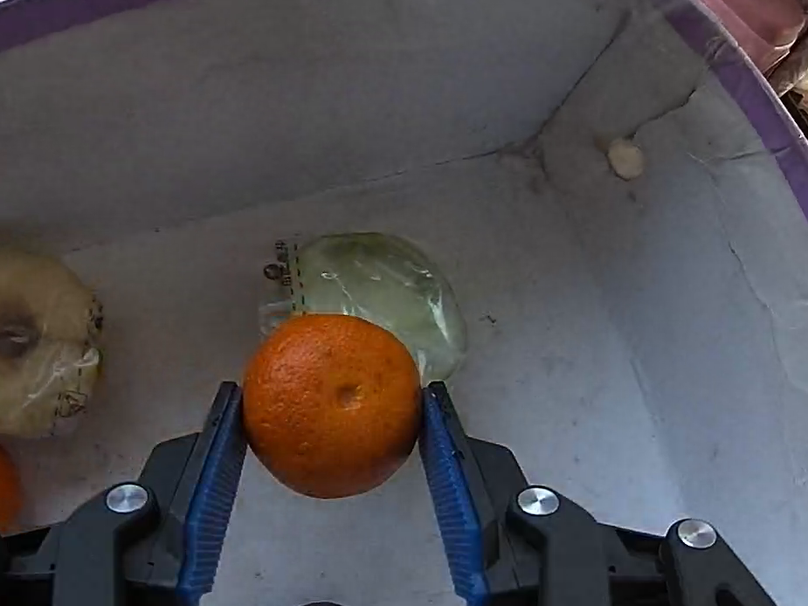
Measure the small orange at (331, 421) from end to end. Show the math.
True span ≈ 4.0 cm
Edges: (331, 314), (331, 497)
Span in the image = 497 − 314 = 183 px
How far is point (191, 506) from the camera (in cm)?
7.8
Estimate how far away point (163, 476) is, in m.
0.087
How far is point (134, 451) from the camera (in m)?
0.171
